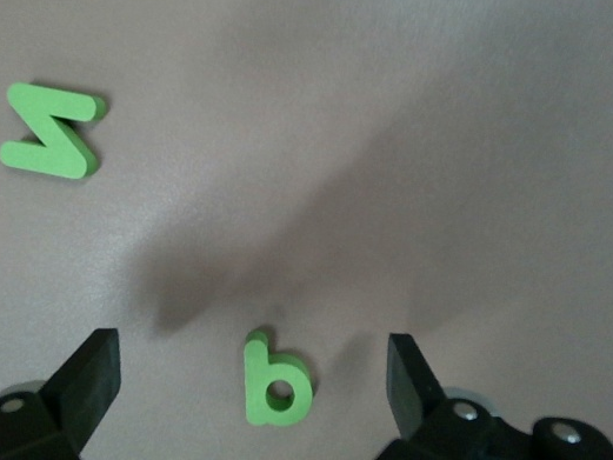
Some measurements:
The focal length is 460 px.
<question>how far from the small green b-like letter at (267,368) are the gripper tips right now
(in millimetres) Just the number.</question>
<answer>7</answer>
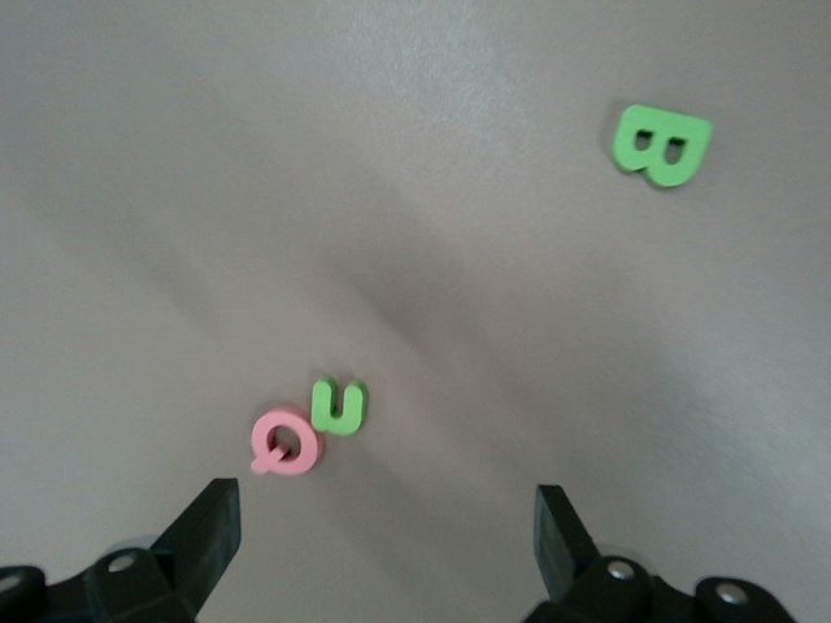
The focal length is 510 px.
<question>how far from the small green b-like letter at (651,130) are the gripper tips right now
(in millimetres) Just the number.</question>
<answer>165</answer>
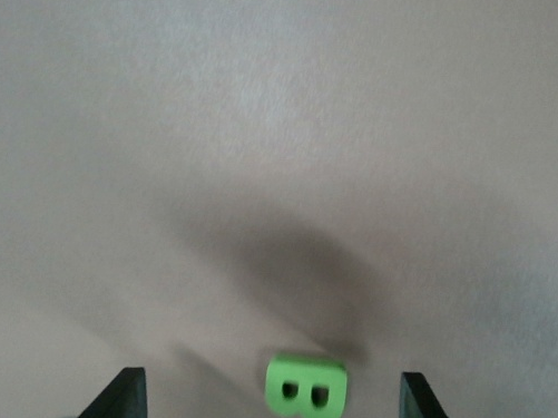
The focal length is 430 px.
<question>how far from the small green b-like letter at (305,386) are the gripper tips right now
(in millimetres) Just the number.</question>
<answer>12</answer>
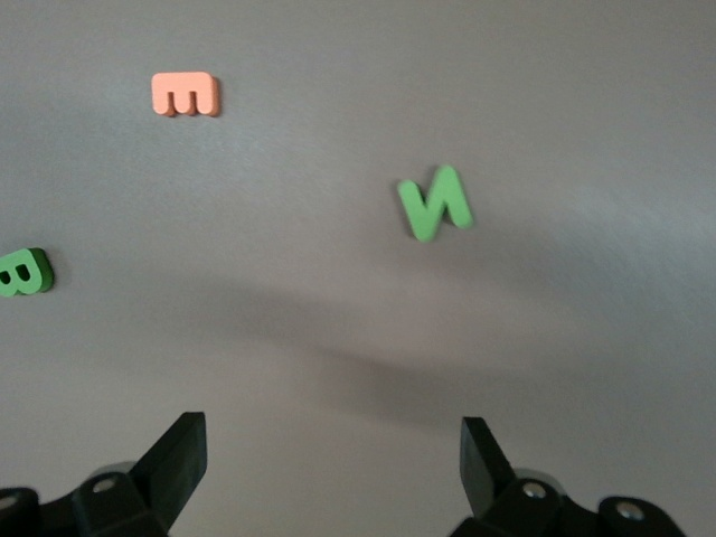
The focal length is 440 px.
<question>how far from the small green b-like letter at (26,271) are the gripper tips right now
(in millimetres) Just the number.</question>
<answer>209</answer>
